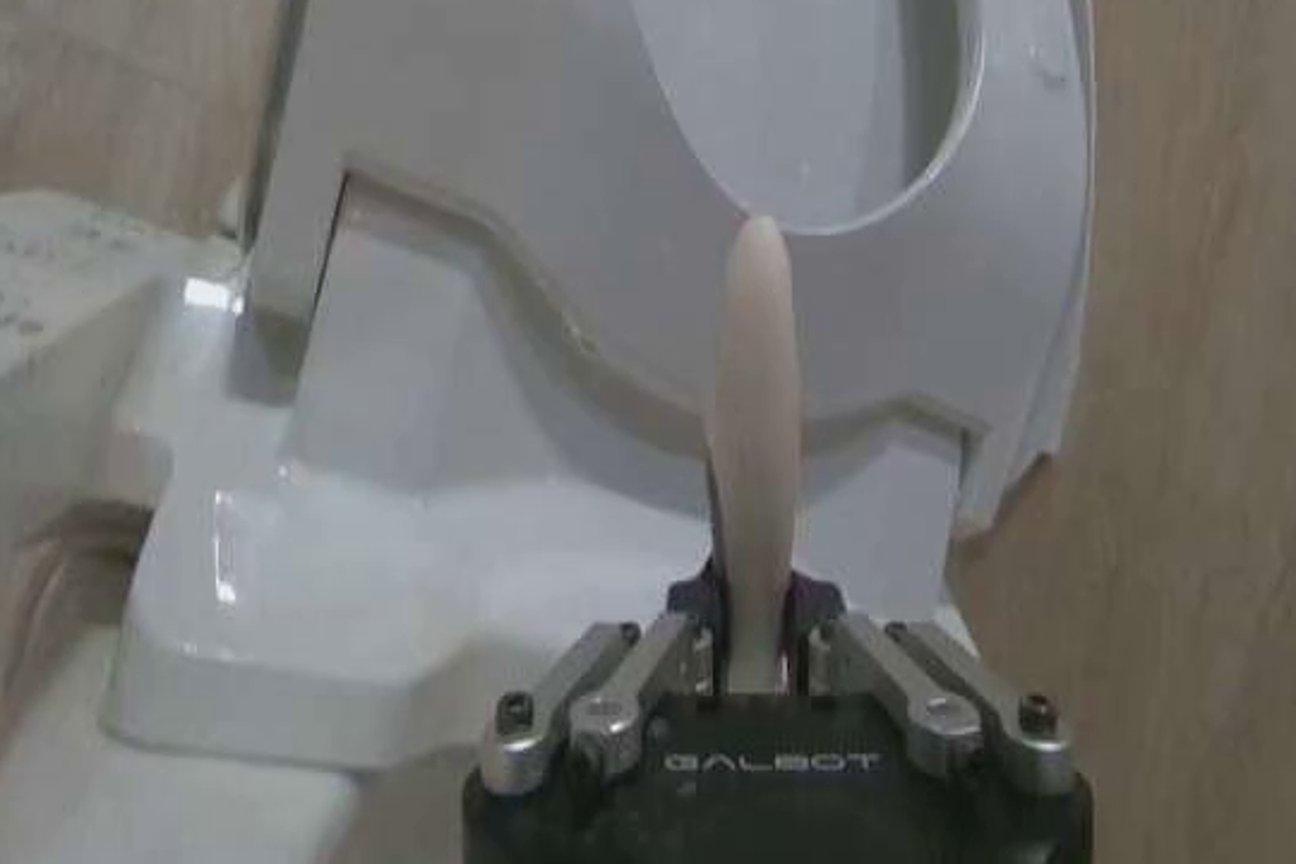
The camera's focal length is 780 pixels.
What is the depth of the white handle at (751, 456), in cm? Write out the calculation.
True span ~ 2.1 cm
Opposite edges: (709, 456), (800, 456)
Span in the image = 800 - 709 = 91 px
Depth = focal length * true span / span in the image = 780 * 2.1 / 91 = 18.0 cm
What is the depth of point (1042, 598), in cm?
75.3
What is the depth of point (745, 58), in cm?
40.9
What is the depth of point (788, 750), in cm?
12.5
